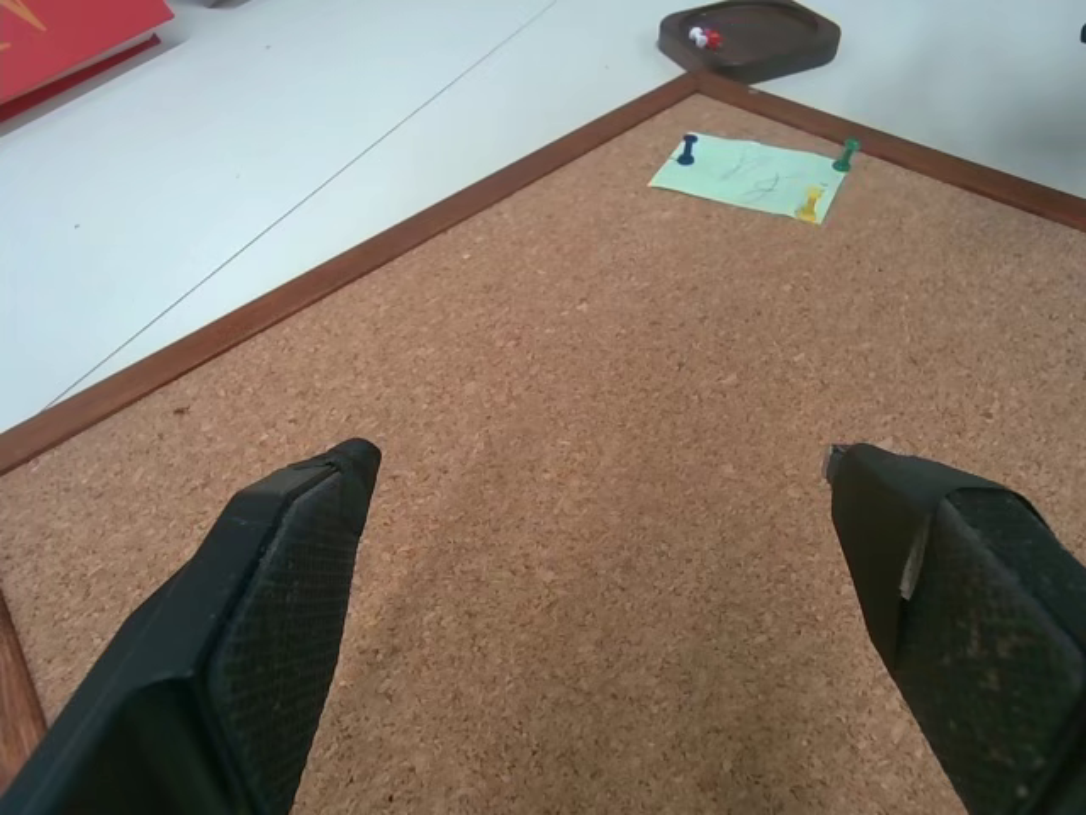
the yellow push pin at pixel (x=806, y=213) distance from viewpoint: 26.7 cm.
